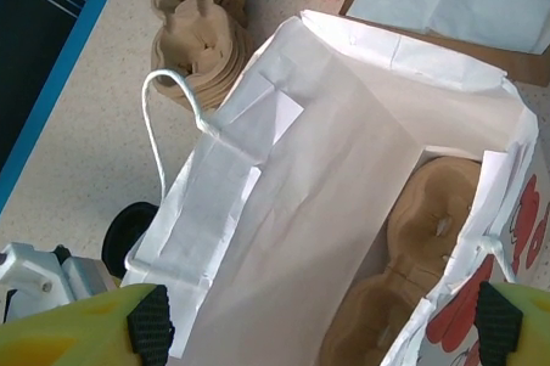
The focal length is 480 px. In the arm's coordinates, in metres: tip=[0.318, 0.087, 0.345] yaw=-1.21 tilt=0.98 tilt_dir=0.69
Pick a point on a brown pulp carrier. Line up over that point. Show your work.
Brown pulp carrier: pixel (428, 221)
Going straight down, the gripper lands at: (455, 330)
Error right in the image ≈ -0.051 m
Error up in the image ≈ 0.095 m
Image right, in the arm's axes = (cos(yaw), sin(yaw)) = (cos(-1.21), sin(-1.21)) = (0.353, -0.936)
Image up, in the arm's axes = (-sin(yaw), cos(yaw)) = (0.936, 0.353)
Move = error right × image right + error up × image up = -0.051 × (0.353, -0.936) + 0.095 × (0.936, 0.353) = (0.071, 0.081) m
New position = tip + move = (0.318, 0.087) + (0.071, 0.081) = (0.389, 0.168) m
Distance to move = √(0.071² + 0.081²) = 0.108 m
Lined up already (within 0.02 m)? 0.108 ≥ 0.02, so no
